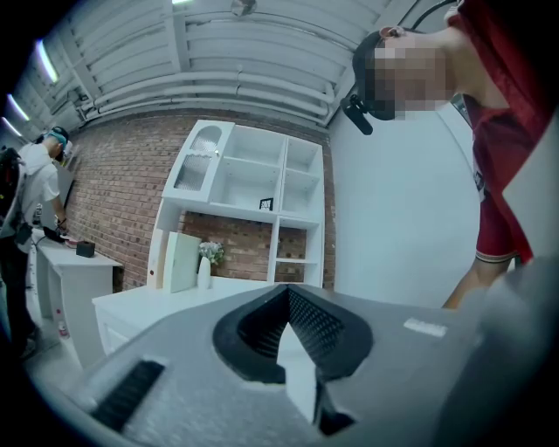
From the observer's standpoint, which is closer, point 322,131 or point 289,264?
point 289,264

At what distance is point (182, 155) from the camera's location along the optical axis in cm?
69.0

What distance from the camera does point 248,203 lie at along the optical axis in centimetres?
98.6

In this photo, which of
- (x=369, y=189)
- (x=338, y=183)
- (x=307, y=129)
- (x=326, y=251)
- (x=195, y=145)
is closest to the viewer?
(x=195, y=145)

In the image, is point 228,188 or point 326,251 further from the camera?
point 326,251

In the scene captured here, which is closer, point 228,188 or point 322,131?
point 228,188

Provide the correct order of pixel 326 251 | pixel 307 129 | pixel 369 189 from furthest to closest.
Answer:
pixel 307 129 → pixel 326 251 → pixel 369 189

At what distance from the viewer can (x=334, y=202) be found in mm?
1279

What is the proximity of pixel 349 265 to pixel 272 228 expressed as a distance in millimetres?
699

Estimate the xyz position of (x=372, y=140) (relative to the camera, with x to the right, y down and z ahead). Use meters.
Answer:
(0.741, -0.666, 0.850)

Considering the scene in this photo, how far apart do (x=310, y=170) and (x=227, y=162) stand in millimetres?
706

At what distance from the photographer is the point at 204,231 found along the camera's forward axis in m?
0.929

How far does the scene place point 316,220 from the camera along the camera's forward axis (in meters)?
0.821

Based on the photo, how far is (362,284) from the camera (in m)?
0.810

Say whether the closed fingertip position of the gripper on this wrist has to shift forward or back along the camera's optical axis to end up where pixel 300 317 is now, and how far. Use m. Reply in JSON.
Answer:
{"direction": "back", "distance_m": 0.021}

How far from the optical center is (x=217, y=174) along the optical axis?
74.8 centimetres

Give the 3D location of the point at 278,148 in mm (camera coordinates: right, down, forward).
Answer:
(-31, -645, 1067)

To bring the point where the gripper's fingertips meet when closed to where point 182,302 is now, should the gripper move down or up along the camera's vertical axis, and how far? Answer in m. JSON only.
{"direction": "down", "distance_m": 0.321}

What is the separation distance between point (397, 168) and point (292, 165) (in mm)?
845

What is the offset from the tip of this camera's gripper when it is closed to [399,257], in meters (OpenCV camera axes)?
(0.664, 0.146, 0.481)

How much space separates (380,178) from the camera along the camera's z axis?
2.573 ft

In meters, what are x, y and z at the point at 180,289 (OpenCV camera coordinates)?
(-0.572, 0.380, 0.588)

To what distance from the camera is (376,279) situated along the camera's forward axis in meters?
0.712

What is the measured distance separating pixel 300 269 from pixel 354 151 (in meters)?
1.182

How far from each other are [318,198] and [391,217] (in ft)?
1.648

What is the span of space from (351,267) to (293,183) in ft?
2.653

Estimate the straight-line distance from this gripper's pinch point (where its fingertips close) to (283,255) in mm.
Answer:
947
